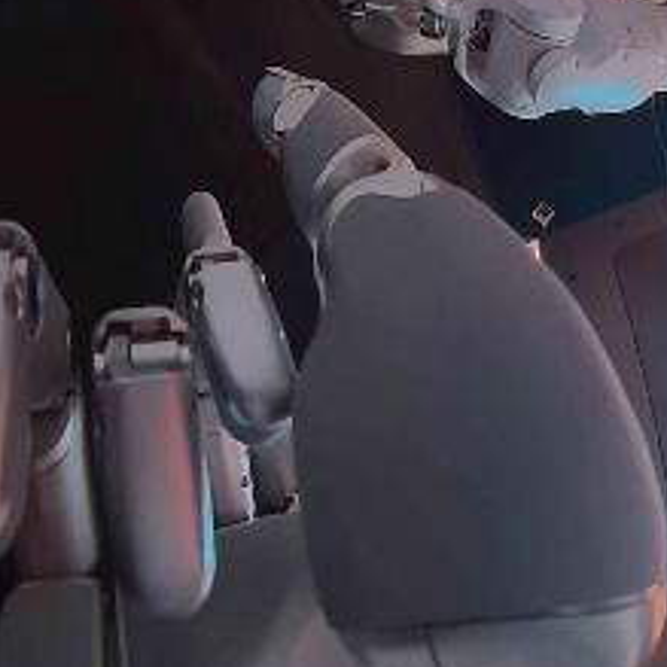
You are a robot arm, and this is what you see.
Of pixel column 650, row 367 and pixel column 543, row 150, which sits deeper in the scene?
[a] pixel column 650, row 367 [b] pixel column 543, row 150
[b]
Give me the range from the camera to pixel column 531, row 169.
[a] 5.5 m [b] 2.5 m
[b]
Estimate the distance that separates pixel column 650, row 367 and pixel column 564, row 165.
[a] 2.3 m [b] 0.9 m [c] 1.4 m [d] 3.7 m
[c]
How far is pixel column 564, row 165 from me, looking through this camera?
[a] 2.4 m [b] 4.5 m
[a]
